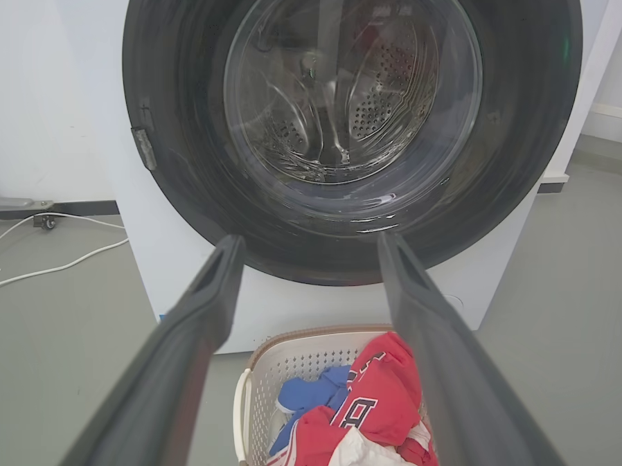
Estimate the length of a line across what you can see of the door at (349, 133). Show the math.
Real span ≈ 48.6 cm
Edges: (131, 133), (562, 133)
Span in the image = 562 - 131 = 431 px
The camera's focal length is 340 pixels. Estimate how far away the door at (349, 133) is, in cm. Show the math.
Depth = focal length × real span / span in the image = 340 × 48.6 / 431 = 38.3 cm
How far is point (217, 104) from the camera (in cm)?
39.3
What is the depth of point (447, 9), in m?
0.365
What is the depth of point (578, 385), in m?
0.626
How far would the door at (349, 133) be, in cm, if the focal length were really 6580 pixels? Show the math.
Depth = focal length × real span / span in the image = 6580 × 48.6 / 431 = 742.0 cm
